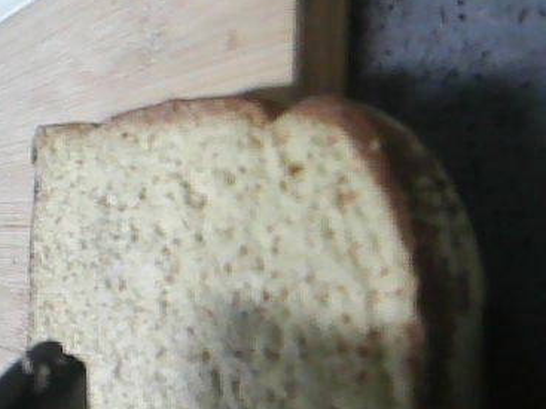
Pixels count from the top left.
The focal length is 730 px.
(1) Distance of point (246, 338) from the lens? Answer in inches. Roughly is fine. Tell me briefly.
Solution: I'd say 5 inches.
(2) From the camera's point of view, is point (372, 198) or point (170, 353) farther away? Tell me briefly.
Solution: The more distant is point (170, 353).
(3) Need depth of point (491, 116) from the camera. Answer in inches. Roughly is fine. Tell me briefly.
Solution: I'd say 5 inches.
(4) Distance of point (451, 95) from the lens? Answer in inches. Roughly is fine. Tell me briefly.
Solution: I'd estimate 6 inches.
